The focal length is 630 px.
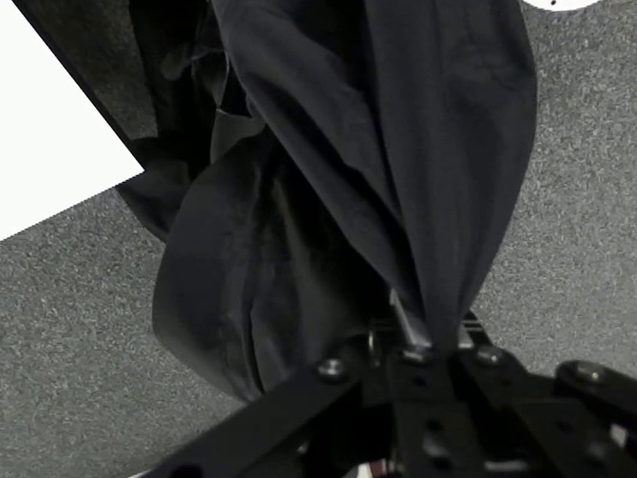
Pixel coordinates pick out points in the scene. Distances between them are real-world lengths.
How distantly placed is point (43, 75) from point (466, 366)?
694mm

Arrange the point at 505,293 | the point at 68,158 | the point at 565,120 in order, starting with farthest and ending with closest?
1. the point at 505,293
2. the point at 565,120
3. the point at 68,158

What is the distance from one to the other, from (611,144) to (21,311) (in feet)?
6.088

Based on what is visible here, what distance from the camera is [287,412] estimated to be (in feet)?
0.349

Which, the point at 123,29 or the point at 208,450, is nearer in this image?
the point at 208,450

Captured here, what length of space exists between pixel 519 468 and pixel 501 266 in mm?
2064

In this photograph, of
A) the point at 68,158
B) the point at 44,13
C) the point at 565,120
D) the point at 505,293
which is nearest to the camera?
the point at 68,158

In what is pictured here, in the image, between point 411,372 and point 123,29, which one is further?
point 123,29

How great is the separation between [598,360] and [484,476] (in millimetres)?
2751

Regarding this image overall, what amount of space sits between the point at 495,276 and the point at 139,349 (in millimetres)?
1243

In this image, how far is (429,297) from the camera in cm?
14.4

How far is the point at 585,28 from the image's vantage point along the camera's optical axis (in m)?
1.569

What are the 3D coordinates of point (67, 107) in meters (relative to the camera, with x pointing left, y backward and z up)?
(0.292, -0.725, 0.152)

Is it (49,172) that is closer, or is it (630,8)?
(49,172)

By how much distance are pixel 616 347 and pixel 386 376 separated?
2.703m

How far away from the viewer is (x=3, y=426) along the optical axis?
88.40 inches

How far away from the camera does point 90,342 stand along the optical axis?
6.710 ft

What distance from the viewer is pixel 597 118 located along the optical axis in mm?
1754

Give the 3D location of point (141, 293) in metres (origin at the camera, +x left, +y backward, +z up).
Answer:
(0.559, -1.944, -0.174)

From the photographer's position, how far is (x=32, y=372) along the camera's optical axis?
6.873 ft

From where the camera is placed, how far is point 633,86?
1.703 m

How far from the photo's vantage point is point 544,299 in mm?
2231

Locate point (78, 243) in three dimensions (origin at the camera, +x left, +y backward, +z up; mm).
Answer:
(695, -1792, -14)
